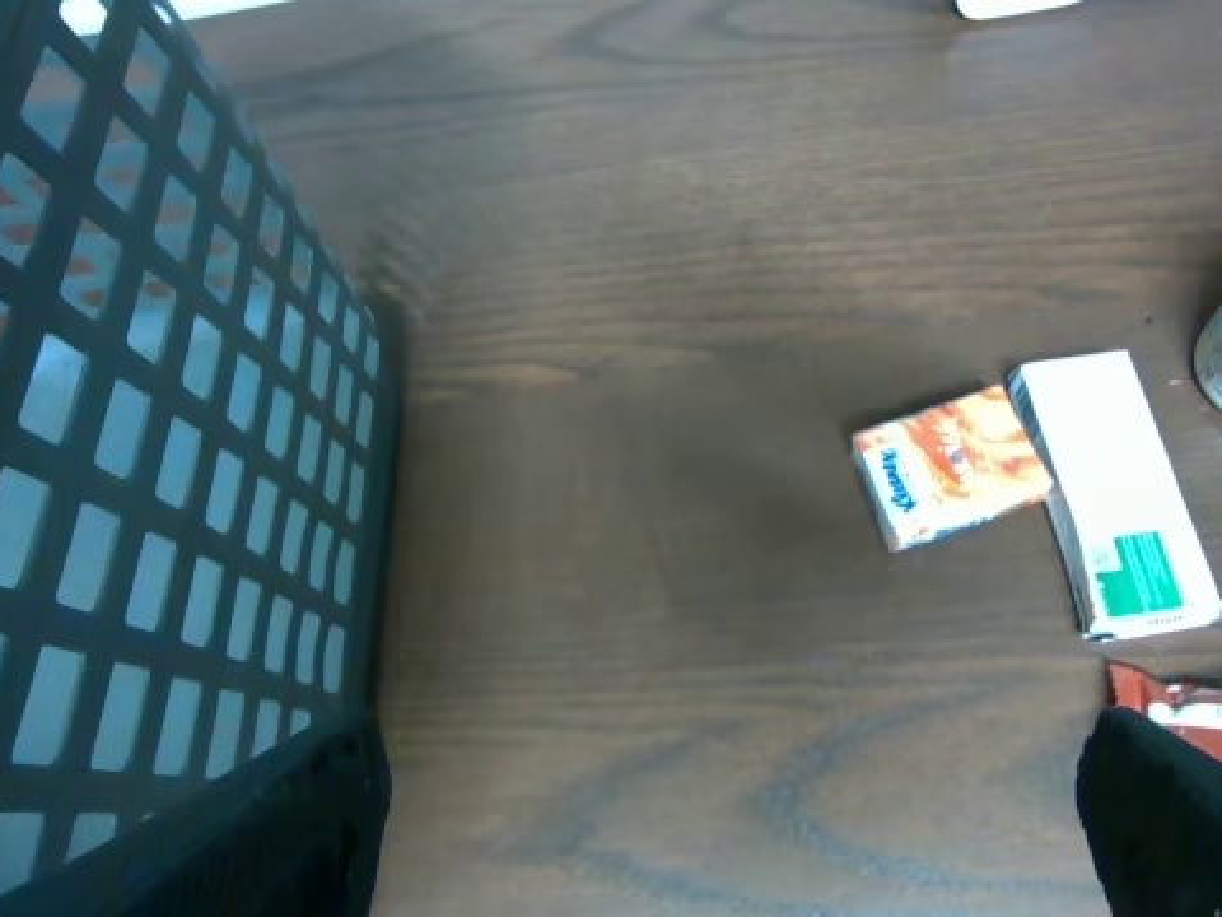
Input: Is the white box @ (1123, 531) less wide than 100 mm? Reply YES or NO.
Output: YES.
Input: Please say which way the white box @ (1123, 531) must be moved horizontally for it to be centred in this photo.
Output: Left.
